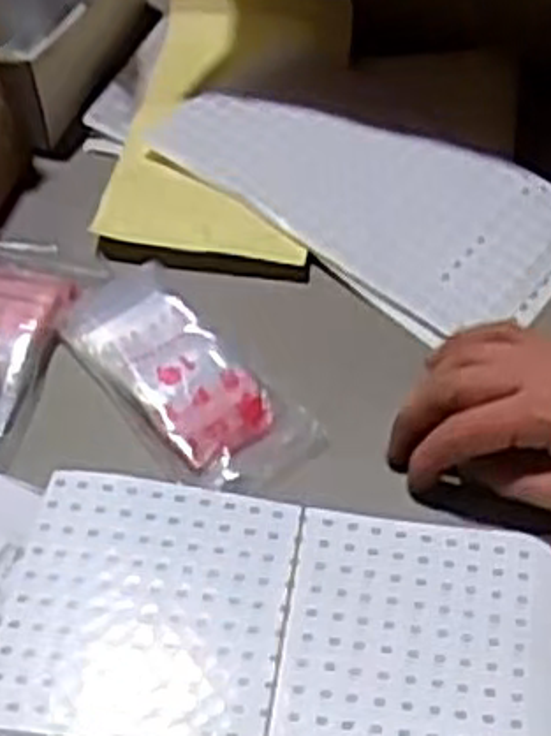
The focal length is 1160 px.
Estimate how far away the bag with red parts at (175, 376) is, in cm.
60.9
